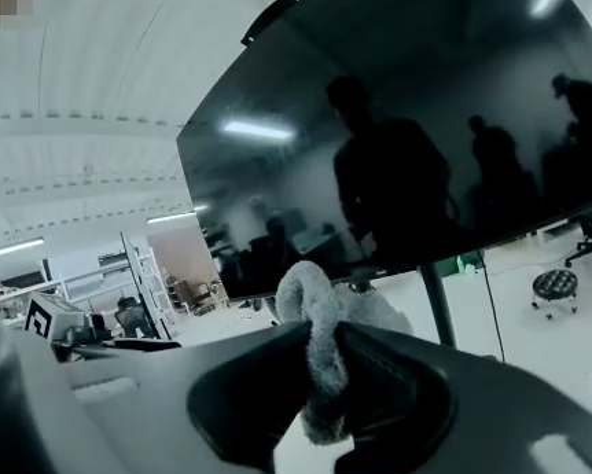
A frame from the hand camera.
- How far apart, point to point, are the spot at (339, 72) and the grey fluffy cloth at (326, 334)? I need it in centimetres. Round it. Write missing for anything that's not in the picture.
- 47cm
